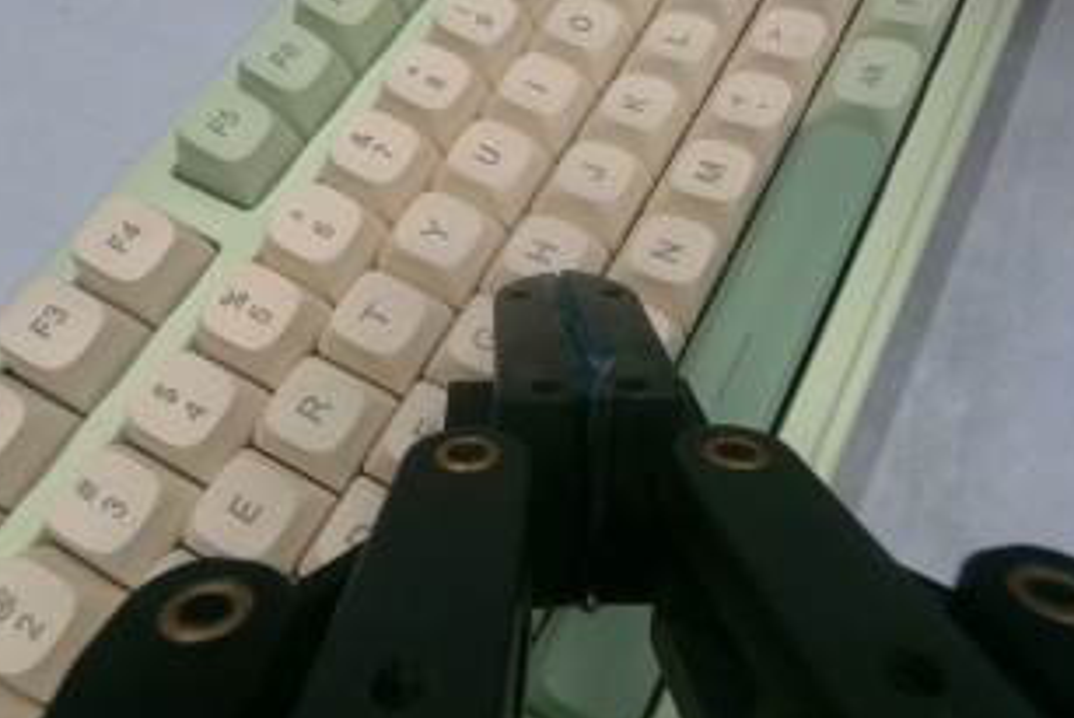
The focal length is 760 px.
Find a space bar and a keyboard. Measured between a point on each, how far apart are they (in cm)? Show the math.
Space bar: at (792, 253), depth ≈ 12.9 cm
Keyboard: at (683, 131), depth ≈ 14.6 cm
Difference in the image plane ≈ 3.0 cm
Depth difference = 14.6 - 12.9 = 1.7 cm
Straight-line distance = √(difference in the image plane² + depth difference²) = √(3.0² + 1.7²) = 3.4 cm
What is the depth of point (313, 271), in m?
0.131
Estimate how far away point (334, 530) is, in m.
0.113
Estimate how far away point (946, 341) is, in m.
0.150
